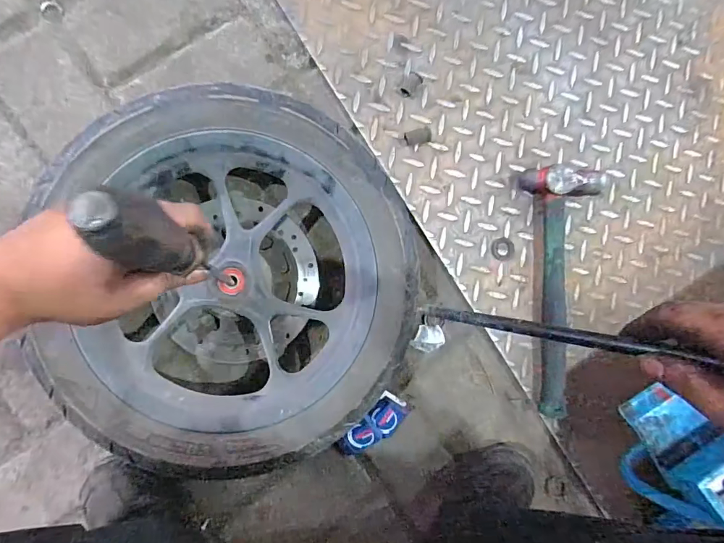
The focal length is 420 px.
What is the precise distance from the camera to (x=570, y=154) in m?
0.624

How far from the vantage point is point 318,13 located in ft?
1.800

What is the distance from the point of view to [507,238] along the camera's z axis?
1.984 feet

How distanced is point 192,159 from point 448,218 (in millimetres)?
341

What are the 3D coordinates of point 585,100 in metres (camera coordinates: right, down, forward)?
(0.317, -0.245, 0.619)

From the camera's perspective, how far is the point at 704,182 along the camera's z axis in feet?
2.161

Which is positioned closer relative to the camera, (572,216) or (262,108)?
(262,108)

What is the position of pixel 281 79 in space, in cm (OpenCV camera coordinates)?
(-10.7, -25.2, 54.4)

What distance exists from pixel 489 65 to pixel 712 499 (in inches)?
23.16

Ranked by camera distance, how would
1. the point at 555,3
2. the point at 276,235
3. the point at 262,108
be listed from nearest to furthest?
the point at 262,108
the point at 276,235
the point at 555,3

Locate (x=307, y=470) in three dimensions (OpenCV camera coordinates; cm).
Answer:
(-7.7, 27.5, 57.5)

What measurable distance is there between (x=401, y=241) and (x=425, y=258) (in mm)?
123

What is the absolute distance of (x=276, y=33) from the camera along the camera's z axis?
0.550 m

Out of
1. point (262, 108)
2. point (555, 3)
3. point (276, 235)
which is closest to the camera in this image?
point (262, 108)

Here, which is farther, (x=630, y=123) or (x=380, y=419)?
(x=630, y=123)

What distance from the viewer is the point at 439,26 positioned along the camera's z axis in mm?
578

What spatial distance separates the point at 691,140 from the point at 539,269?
0.307 meters

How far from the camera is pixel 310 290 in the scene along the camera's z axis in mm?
568

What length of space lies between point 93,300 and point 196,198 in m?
0.318

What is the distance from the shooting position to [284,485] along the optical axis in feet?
1.852

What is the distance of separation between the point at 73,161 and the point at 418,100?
0.422 m

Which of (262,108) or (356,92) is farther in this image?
(356,92)

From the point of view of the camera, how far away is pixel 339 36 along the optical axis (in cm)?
55.4
